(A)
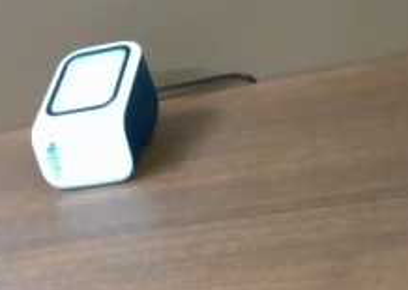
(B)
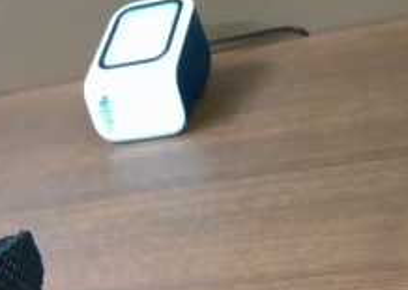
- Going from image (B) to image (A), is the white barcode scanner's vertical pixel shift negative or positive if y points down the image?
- positive
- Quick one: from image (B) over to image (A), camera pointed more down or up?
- up
